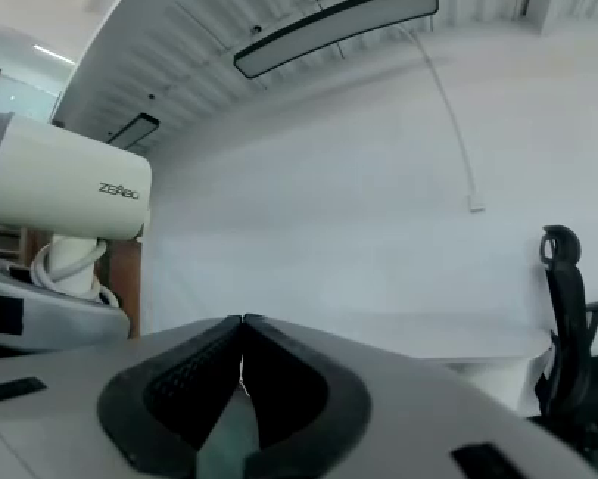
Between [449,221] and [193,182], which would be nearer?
[449,221]

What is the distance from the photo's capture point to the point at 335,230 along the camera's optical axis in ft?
5.029

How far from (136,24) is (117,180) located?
5.313 ft

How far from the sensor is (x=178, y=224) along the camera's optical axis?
7.328 ft

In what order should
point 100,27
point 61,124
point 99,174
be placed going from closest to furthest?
point 99,174 < point 100,27 < point 61,124

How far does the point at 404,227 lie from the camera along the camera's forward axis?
53.28 inches

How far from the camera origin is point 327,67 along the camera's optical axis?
1610 mm

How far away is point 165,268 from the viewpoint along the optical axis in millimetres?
2275

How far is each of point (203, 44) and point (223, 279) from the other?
2.022 metres

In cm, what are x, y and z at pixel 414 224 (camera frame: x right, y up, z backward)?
(70.1, 7.1, -132.9)

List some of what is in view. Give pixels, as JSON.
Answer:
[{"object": "dryer", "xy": [59, 190]}]

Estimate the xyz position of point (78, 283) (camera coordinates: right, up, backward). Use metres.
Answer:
(-0.142, -0.037, -0.104)

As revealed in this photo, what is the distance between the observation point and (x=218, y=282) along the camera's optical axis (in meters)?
1.918

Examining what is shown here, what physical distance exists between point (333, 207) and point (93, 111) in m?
2.860

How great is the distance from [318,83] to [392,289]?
168.2cm

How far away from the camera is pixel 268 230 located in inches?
68.68

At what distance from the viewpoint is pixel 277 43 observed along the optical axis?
3.275ft

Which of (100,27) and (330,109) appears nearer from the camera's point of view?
(100,27)
